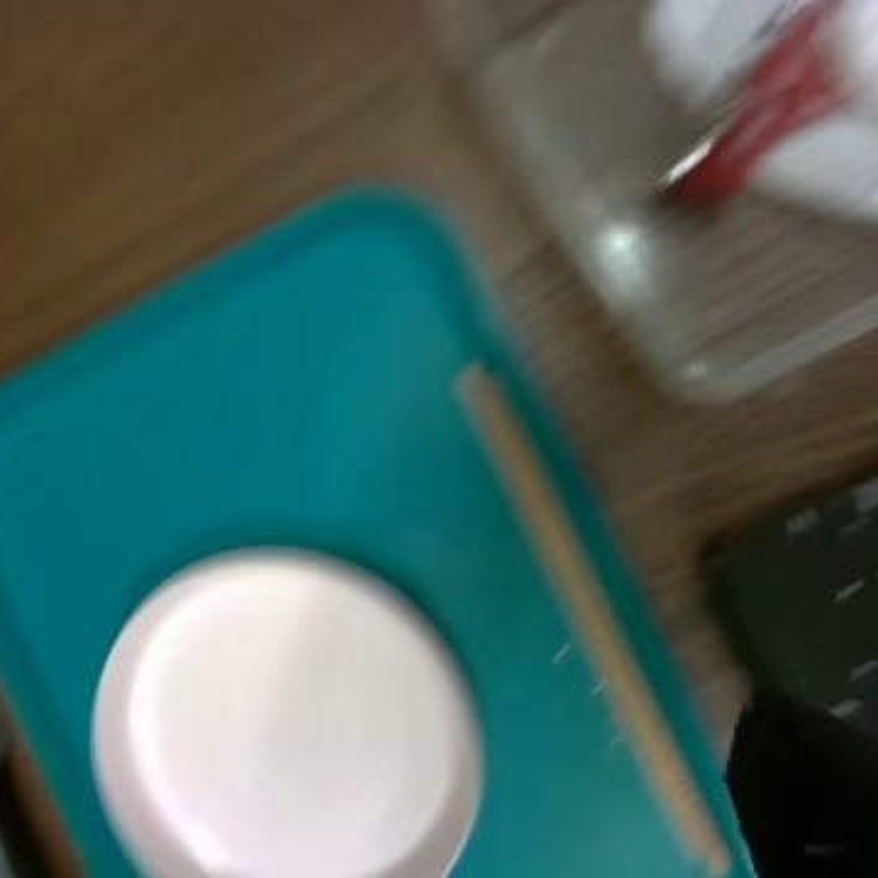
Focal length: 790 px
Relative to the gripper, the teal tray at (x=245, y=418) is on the left.
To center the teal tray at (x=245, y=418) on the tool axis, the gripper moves 5 cm left and 8 cm down.
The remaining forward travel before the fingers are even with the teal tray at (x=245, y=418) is 28 cm.
